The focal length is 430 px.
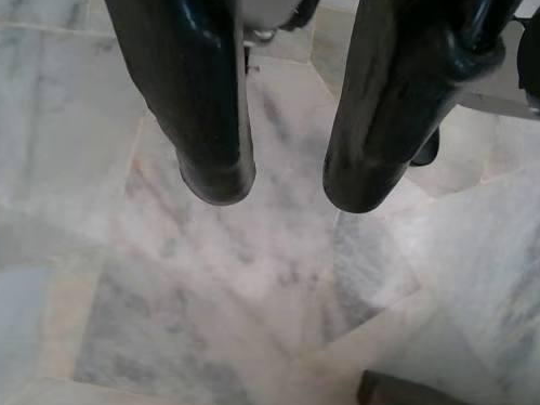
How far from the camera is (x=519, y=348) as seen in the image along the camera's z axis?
0.730 meters

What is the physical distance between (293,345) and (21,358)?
0.394 meters

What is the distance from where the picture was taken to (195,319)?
0.641 m

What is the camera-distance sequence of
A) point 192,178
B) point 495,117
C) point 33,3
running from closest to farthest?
point 192,178 → point 33,3 → point 495,117

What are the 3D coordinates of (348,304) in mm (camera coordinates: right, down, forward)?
(126, 163, 675)

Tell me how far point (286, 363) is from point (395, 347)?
0.603ft

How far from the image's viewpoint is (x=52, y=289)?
2.007 ft

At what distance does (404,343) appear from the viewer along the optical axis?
69.4 centimetres

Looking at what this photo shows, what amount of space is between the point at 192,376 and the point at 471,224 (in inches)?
19.99

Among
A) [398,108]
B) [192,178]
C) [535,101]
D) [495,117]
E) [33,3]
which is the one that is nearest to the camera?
[398,108]

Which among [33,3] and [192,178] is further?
[33,3]

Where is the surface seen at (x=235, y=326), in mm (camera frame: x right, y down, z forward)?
(-53, 189, 650)

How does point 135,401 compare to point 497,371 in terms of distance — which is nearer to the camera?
point 135,401

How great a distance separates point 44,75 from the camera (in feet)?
1.970

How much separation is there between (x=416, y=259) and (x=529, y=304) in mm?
235

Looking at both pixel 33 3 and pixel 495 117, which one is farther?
pixel 495 117

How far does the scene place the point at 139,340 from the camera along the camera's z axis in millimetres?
631

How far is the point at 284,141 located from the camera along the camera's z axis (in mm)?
647

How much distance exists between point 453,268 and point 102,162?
1.875ft

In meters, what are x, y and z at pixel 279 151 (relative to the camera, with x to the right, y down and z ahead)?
(0.015, -0.076, 0.646)

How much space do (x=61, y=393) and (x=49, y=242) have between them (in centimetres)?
22.1

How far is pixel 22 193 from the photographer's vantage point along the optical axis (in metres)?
0.603

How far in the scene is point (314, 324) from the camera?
66.9cm
